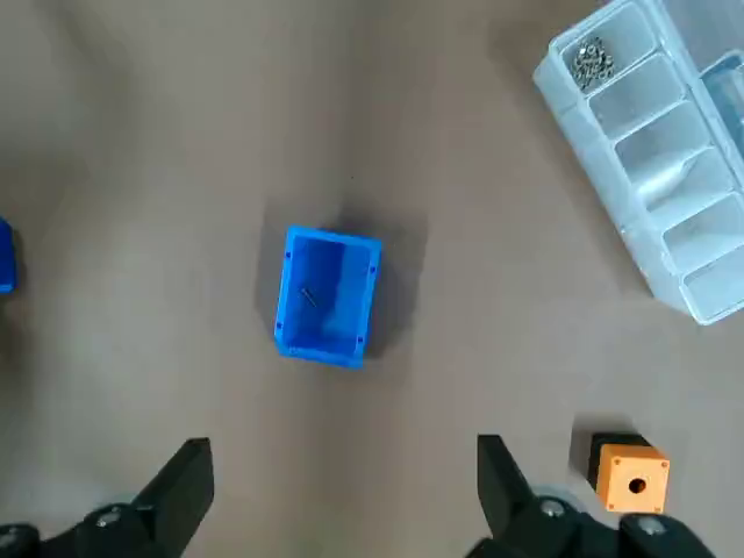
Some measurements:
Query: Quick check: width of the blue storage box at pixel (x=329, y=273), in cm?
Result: roughly 11.1 cm
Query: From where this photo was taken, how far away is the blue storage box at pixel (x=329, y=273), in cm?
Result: roughly 61.5 cm
